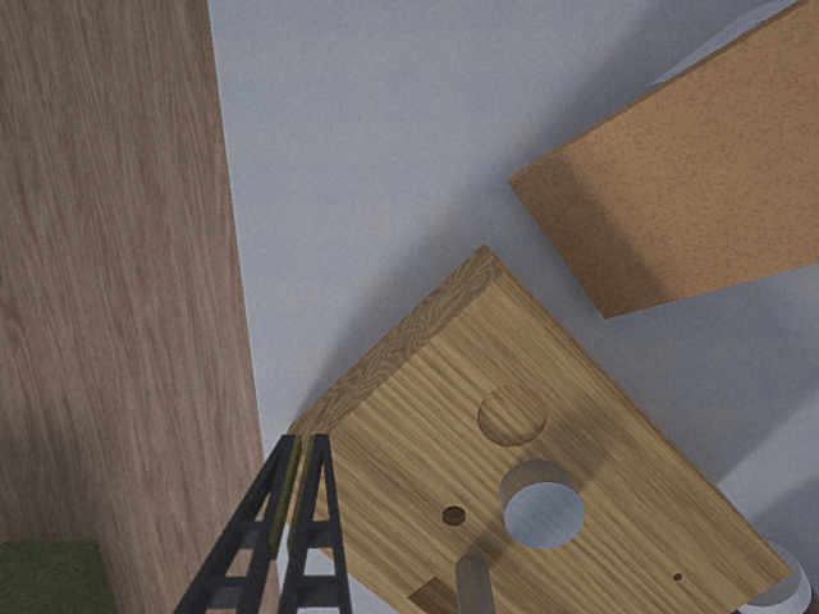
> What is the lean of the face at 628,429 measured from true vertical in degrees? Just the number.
90
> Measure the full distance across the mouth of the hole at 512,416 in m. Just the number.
0.03
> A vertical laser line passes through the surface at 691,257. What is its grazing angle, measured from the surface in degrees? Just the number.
49
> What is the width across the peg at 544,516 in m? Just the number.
0.03
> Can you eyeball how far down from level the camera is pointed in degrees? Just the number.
73
